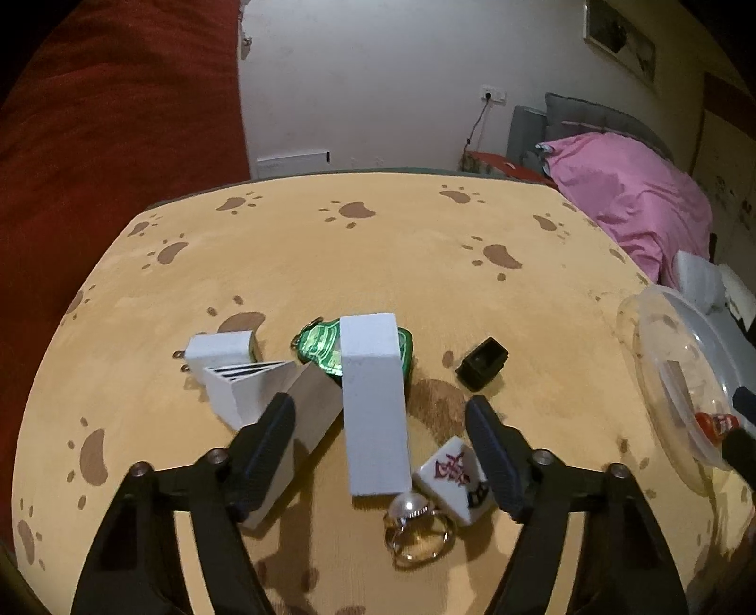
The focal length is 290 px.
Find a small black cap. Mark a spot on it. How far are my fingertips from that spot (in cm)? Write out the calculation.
Where the fingertips would meet: pixel (378, 397), depth ≈ 13.1 cm
Small black cap: pixel (481, 364), depth ≈ 15.9 cm
Forward = object depth - fingertip depth = 15.9 - 13.1 = 2.8 cm
Right of the fingertips ≈ 5.9 cm
Down from the fingertips ≈ -1.0 cm
Straight-line distance = √(forward² + right² + down²) = √(2.8² + 5.9² + (-1.0)²) = 6.6 cm
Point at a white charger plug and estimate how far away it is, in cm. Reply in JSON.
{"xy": [219, 350], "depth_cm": 14.7}
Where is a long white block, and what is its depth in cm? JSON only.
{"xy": [373, 402], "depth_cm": 13.4}
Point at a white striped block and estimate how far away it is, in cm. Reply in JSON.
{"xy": [241, 387], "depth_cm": 12.9}
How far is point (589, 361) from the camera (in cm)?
18.7
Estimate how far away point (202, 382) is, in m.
0.15
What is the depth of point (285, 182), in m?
0.38
